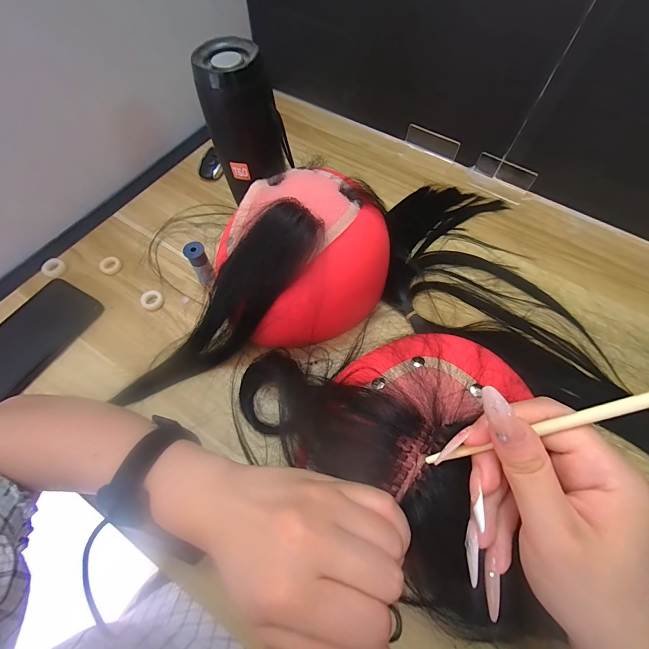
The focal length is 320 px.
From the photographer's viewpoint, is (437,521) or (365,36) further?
(365,36)

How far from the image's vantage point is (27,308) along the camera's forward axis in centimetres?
36.3

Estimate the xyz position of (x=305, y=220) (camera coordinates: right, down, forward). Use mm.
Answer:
(-15, -84, 258)

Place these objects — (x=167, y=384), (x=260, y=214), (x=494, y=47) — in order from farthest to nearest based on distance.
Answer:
(x=494, y=47) → (x=167, y=384) → (x=260, y=214)

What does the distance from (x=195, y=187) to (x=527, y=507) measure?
19.73 inches

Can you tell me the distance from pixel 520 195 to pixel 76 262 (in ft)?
1.97

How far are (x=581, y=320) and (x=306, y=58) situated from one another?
0.55m

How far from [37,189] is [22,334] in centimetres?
16.6

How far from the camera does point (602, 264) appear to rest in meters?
0.41

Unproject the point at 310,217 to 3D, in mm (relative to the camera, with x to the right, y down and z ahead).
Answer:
(-11, -88, 260)

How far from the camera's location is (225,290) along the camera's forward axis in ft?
0.92

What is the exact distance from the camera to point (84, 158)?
1.197 ft

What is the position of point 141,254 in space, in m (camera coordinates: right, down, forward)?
(-0.229, -0.087, 0.398)

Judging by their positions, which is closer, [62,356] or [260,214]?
[260,214]

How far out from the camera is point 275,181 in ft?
0.94

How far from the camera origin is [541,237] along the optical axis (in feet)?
1.41

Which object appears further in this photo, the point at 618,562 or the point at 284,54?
the point at 284,54

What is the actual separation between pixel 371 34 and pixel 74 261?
53.1 centimetres

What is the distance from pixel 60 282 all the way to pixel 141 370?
0.548ft

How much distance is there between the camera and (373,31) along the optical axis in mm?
477

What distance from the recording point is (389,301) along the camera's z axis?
14.53 inches

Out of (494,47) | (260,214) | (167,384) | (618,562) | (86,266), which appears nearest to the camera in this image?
(618,562)

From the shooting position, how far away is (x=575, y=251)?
1.375 feet
